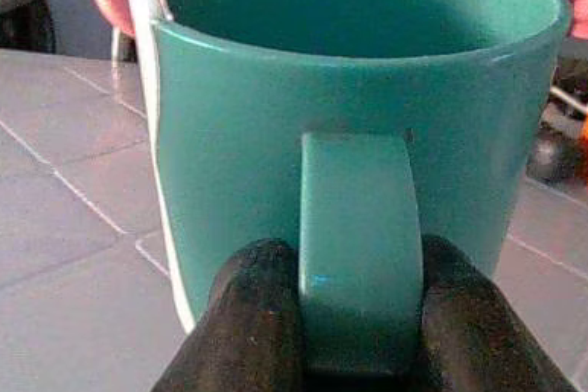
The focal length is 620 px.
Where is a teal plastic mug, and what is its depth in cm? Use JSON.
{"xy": [348, 95], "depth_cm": 8.7}
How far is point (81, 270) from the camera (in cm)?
31.0
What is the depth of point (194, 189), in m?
0.110
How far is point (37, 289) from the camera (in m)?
0.292
